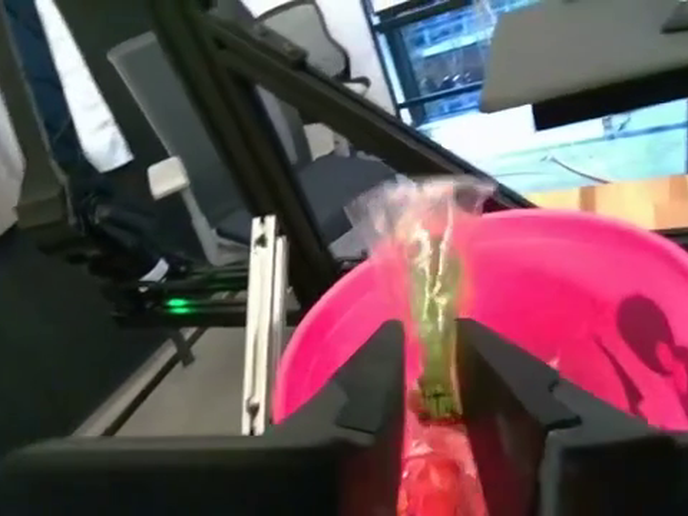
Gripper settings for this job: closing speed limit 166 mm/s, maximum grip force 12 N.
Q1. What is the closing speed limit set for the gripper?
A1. The closing speed limit is 166 mm/s.

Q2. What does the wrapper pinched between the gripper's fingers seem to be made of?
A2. Clear plastic

Q3. In this wrist-cam shot, is the pink bucket located at (599,330) on the left or the right side of the fingers?
A3. Right.

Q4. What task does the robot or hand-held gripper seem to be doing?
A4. It seems to be moving a plastic-wrapped item into or out of a round, open container.

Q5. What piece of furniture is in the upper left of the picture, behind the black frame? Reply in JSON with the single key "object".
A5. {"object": "office chair"}

